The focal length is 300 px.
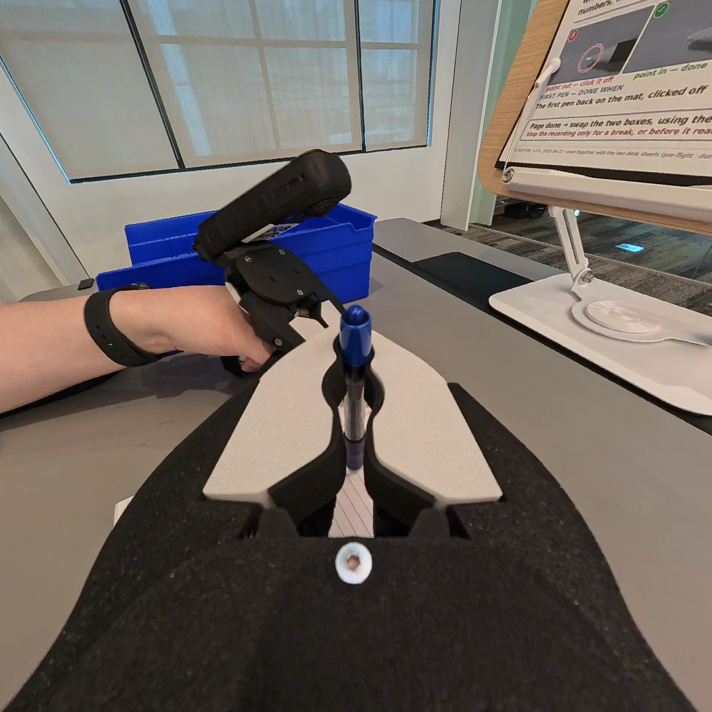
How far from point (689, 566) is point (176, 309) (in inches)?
13.38

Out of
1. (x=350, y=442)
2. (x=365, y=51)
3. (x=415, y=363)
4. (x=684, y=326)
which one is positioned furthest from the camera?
(x=365, y=51)

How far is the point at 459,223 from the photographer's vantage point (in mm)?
3250

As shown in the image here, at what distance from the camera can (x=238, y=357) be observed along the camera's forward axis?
280mm

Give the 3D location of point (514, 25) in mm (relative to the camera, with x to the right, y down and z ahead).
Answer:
(1321, -2752, 2490)

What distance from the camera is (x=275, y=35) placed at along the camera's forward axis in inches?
84.42

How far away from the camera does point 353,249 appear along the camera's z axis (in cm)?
35.4

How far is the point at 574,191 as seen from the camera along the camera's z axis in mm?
229

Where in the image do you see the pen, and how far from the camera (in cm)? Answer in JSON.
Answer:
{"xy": [354, 385], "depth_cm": 11.8}

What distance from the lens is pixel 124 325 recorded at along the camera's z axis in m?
0.22

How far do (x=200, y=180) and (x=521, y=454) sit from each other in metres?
2.91

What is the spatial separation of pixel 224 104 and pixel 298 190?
9.322ft

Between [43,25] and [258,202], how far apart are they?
9.444ft

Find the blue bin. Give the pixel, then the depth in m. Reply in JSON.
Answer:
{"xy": [339, 246], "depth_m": 0.344}

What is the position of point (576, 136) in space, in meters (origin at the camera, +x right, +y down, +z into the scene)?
(0.180, -0.179, 0.243)

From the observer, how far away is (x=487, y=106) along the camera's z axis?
279.7 centimetres

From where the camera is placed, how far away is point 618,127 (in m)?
0.22

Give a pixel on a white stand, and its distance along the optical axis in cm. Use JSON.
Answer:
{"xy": [601, 319], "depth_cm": 30.8}

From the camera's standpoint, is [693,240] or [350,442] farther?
[693,240]

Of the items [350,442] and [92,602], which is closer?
[92,602]
